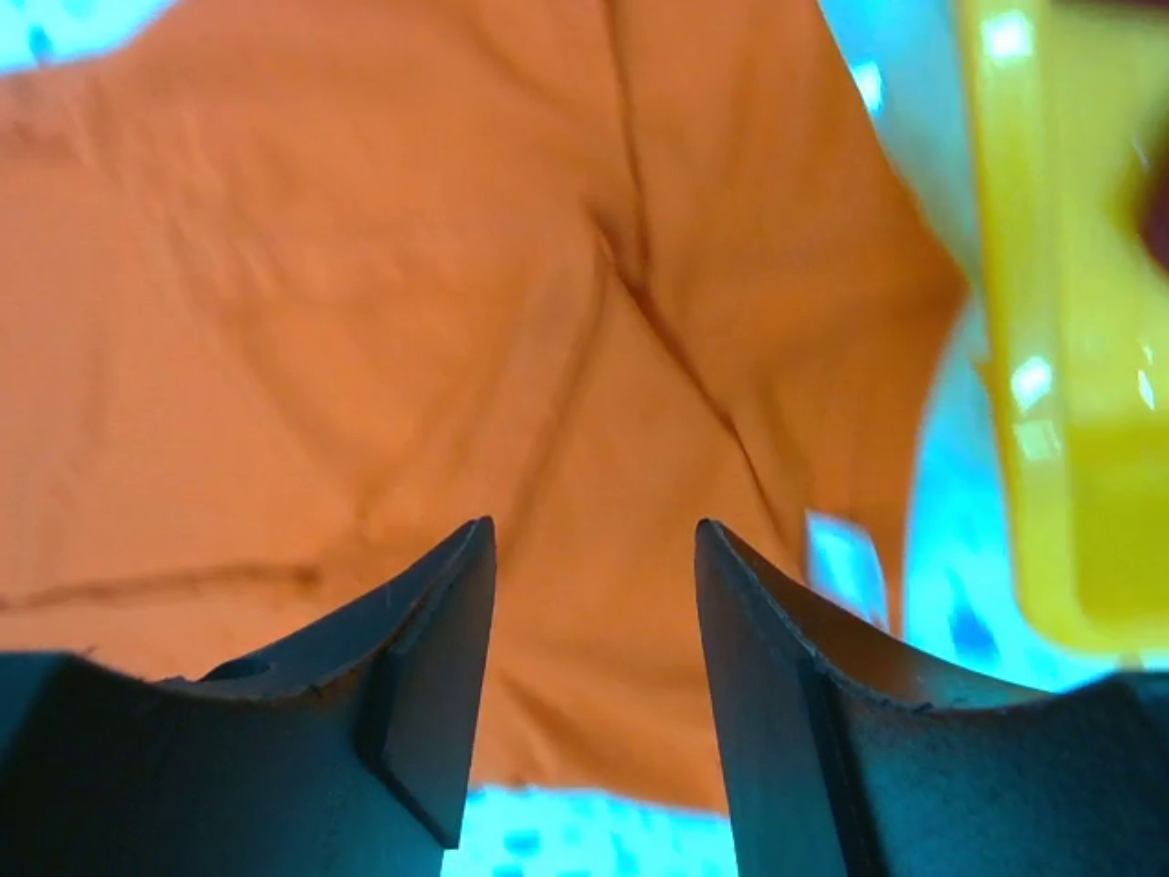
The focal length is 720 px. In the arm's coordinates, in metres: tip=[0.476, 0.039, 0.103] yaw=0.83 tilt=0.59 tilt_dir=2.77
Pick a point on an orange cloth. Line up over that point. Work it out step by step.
Orange cloth: pixel (368, 274)
Spot straight below the gripper: (657, 421)
Error right in the picture: about -0.093 m
Error up in the picture: about 0.044 m
Picture right, in the arm's axes = (cos(yaw), sin(yaw)) = (cos(0.83), sin(0.83)) = (0.675, 0.738)
Picture up, in the arm's axes = (-sin(yaw), cos(yaw)) = (-0.738, 0.675)
Move = error right * picture right + error up * picture up = -0.093 * (0.675, 0.738) + 0.044 * (-0.738, 0.675) = (-0.095, -0.039) m
New position = tip + move = (0.476, 0.039) + (-0.095, -0.039) = (0.381, 0.000) m
Distance to move = sqrt((-0.095)^2 + (-0.039)^2) = 0.103 m
Lined up to begin with (within 0.02 m)? 0.103 >= 0.02, so no
